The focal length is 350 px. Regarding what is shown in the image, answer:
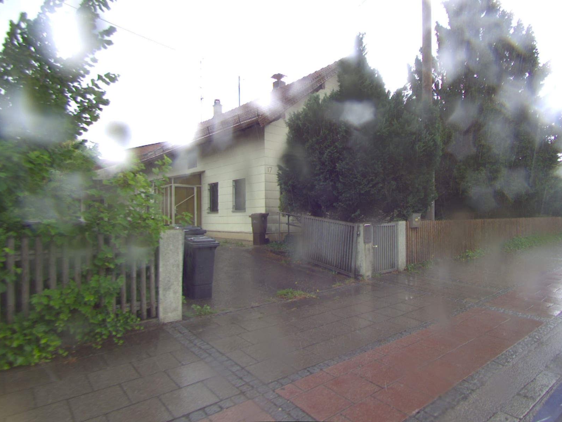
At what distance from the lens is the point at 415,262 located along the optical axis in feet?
26.2

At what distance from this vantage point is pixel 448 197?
16.7 m

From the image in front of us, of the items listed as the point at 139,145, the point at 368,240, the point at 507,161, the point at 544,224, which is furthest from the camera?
the point at 139,145

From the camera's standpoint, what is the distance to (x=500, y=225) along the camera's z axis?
11.2 meters

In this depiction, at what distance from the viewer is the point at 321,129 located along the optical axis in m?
7.67

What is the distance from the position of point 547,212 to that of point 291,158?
585 inches

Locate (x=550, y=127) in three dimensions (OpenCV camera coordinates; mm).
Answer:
(10188, -3036, 12775)

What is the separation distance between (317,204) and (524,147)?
9303 mm

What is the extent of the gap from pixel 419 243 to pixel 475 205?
7.95m

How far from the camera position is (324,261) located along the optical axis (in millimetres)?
7670

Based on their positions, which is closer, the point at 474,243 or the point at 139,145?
the point at 474,243

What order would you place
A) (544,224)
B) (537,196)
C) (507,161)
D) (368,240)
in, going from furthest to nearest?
(537,196)
(544,224)
(507,161)
(368,240)

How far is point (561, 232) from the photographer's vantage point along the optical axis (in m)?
15.5

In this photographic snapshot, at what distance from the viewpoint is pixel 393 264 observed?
7.49 meters

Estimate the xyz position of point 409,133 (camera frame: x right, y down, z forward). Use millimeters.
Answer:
(2798, -1628, 7446)

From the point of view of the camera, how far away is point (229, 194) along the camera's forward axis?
13.1m

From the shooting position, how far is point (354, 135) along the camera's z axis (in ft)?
24.2

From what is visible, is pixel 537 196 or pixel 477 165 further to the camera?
pixel 537 196

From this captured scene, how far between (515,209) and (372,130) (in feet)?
44.8

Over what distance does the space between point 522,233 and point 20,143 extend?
14.6 m

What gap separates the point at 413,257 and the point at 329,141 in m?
3.24

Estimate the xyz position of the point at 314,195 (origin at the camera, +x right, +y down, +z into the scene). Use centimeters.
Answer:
(84, -37, 851)

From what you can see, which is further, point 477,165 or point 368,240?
point 477,165
